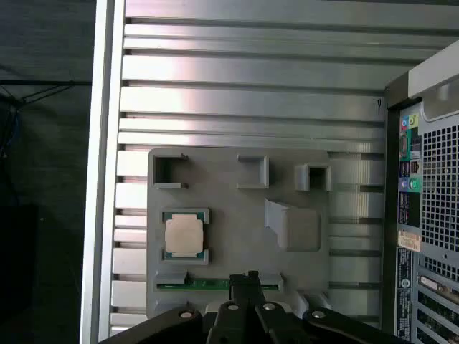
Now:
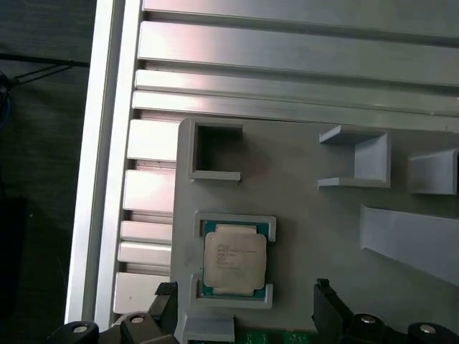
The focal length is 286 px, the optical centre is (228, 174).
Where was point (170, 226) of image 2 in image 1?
[146, 217]
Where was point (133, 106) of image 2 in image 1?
[119, 142]
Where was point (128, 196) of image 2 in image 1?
[118, 200]
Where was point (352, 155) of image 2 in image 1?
[258, 168]
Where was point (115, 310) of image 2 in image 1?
[113, 271]
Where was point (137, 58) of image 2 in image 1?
[120, 111]
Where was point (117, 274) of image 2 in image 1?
[114, 248]
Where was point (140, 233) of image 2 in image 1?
[127, 222]
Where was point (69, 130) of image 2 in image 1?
[73, 142]
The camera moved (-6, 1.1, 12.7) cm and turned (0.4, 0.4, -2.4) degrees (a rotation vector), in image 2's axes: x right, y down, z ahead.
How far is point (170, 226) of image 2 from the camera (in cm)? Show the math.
Match in image 1: (146, 217)
Lens distortion: small
With the camera's turn undone = (146, 217) rotated by (-0.4, -0.4, 2.4) degrees = (142, 216)
Parallax in x = 142 - 170 = -28 px
Pixels from centre = 142 - 228 = -86 px
Depth = (focal length * move right - pixels from centre * move ahead) / parallax = (286 * (-6) - (-86) * 12.7) / (-28) = (-1716 - (-1092.2)) / (-28) = -623.8 / (-28) = 22.3 cm
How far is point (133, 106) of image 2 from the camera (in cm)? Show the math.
Match in image 1: (119, 142)
Lens distortion: small
With the camera's turn undone = (119, 142) rotated by (-0.4, -0.4, 2.4) degrees = (118, 139)
Parallax in y = 139 - 106 = 33 px
Pixels from centre = 139 - 174 = -35 px
Depth = (focal length * move down - pixels from centre * move ahead) / parallax = (286 * 1.1 - (-35) * 12.7) / 33 = (314.6 - (-444.5)) / 33 = 759.1 / 33 = 23.0 cm
